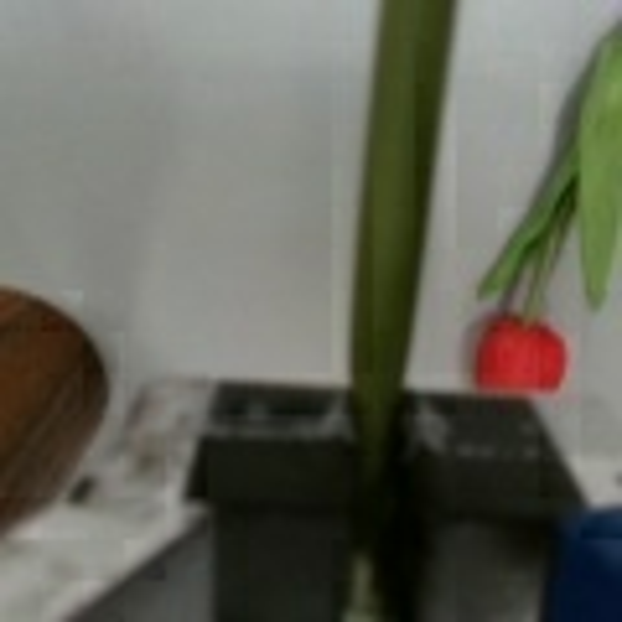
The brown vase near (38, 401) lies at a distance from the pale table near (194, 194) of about 9.6 cm.
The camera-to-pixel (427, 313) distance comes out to 31.9 cm.
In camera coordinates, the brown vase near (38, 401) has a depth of 27.9 cm.
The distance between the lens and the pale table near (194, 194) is 30.4 cm.
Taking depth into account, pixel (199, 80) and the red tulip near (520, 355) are 15.6 cm apart.
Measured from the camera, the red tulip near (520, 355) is 29.6 cm away.
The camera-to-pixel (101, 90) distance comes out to 29.0 cm.
